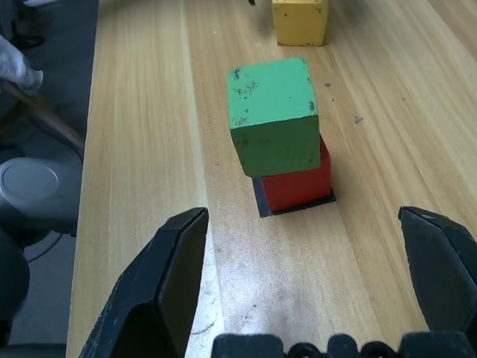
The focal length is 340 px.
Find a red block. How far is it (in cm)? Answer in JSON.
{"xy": [291, 189], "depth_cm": 20.0}
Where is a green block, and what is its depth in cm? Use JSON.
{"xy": [274, 118], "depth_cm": 15.2}
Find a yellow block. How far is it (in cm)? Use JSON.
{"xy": [299, 19], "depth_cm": 27.3}
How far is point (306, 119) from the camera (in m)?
0.152
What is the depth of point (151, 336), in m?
0.086
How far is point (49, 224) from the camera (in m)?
0.441
